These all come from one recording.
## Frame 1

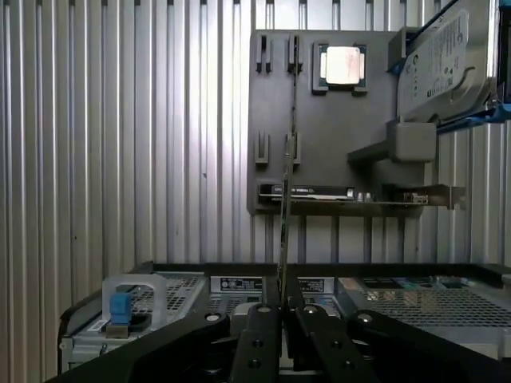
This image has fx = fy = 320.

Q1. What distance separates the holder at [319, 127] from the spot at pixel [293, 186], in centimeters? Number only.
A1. 10

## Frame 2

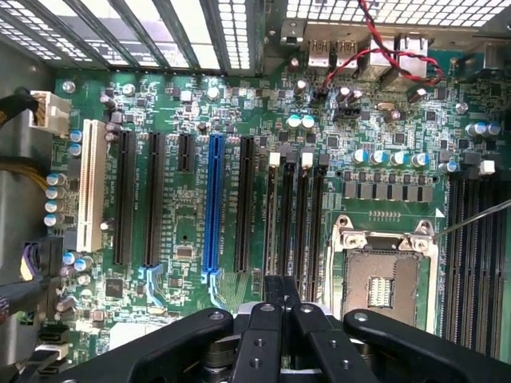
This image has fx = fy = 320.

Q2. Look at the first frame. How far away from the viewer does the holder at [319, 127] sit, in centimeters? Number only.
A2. 37

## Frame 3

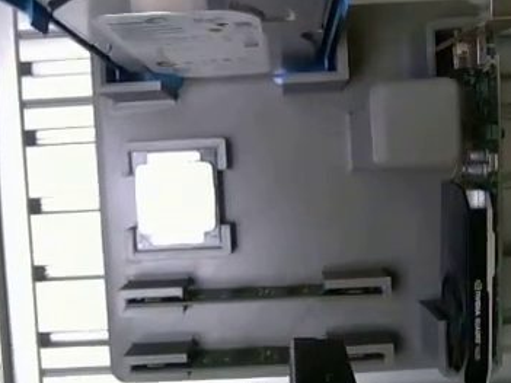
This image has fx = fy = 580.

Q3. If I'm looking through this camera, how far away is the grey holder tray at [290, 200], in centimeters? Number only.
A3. 32

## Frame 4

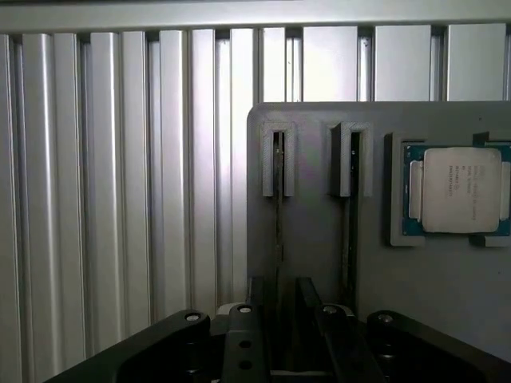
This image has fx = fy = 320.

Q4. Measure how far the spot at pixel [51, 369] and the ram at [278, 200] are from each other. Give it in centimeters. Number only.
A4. 18

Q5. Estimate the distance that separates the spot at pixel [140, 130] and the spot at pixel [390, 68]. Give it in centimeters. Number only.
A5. 15

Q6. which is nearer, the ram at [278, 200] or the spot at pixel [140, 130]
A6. ram at [278, 200]

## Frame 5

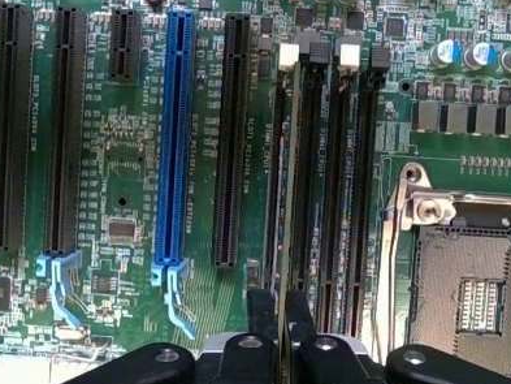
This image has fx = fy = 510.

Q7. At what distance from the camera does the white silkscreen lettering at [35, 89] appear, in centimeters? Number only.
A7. 19

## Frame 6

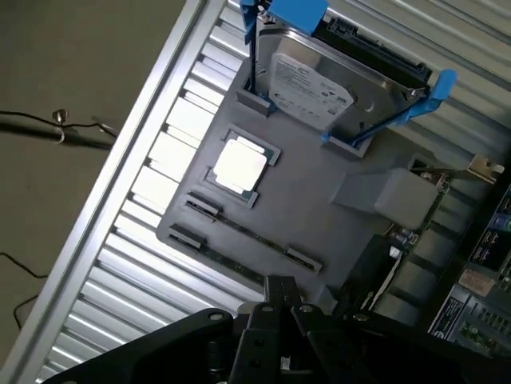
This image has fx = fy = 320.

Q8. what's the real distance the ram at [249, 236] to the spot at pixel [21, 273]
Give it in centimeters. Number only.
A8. 132

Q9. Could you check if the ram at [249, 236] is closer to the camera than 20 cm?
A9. no

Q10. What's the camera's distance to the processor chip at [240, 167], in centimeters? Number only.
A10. 30

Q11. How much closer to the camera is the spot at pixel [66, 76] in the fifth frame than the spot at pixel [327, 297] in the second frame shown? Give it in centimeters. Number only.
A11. 3

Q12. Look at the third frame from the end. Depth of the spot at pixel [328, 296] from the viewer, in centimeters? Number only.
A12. 17

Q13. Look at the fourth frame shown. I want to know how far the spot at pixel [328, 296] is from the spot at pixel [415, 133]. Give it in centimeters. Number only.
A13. 10

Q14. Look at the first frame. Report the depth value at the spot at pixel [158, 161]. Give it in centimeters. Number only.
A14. 38

